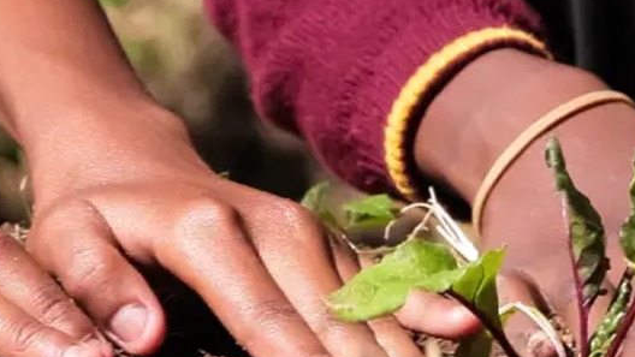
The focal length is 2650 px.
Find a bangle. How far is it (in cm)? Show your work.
Position in the image: (533, 135)
Edges: (472, 209), (621, 91)
Span in the image = sqrt((621 - 472)**2 + (209 - 91)**2) = 190 px
True span ~ 6.8 cm
Depth = focal length * true span / span in the image = 2650 * 6.8 / 190 = 94.8 cm
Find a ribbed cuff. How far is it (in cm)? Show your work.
Position in the image: (429, 89)
Edges: (384, 164), (502, 25)
Span in the image = sqrt((502 - 384)**2 + (164 - 25)**2) = 182 px
True span ~ 7.1 cm
Depth = focal length * true span / span in the image = 2650 * 7.1 / 182 = 103.4 cm
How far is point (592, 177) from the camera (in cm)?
91.5
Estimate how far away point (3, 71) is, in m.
0.946
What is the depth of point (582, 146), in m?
0.928
